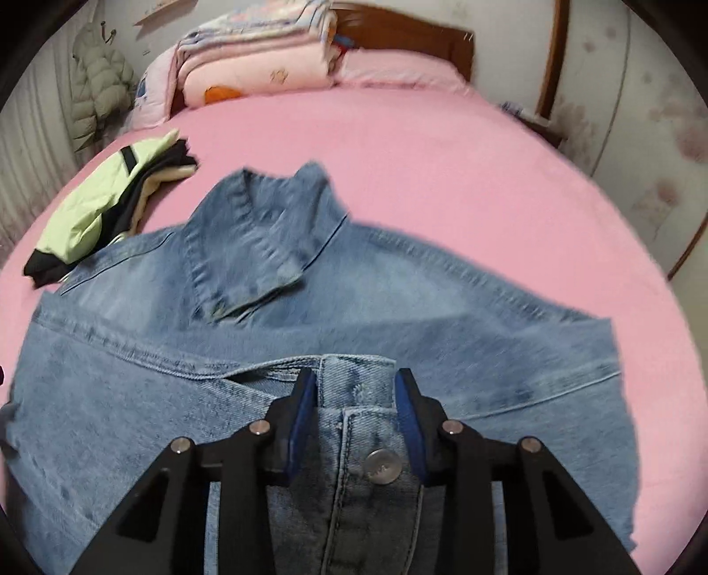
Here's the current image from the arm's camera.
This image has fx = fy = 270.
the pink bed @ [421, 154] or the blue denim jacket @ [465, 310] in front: The blue denim jacket
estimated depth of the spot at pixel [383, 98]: 680 mm
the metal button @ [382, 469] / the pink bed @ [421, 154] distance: 406 mm
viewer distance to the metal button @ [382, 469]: 107 mm
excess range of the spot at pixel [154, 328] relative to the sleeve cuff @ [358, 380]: 22 mm
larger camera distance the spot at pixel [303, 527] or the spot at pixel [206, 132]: The spot at pixel [206, 132]
